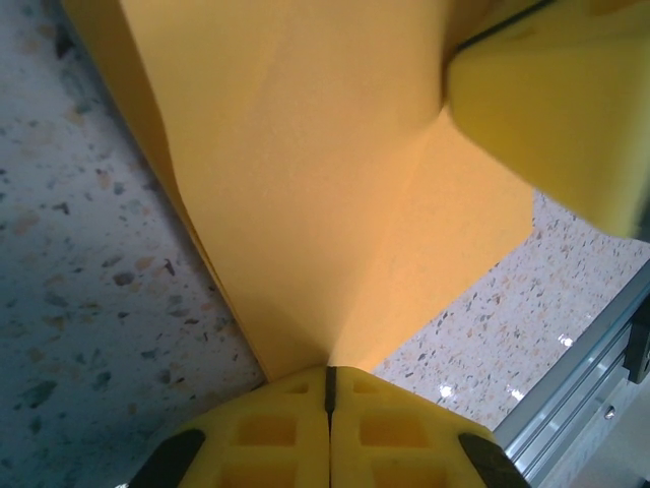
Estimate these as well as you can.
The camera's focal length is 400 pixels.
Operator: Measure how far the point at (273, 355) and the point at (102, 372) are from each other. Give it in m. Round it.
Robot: Approx. 0.03 meters.
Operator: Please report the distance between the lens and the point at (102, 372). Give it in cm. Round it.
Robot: Approx. 6 centimeters.
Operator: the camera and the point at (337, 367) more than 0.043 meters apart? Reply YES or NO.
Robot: YES.
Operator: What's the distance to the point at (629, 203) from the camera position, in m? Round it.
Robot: Approx. 0.06 meters.
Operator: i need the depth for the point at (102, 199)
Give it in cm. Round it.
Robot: Approx. 5 centimeters.
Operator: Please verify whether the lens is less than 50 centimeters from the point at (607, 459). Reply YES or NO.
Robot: YES.
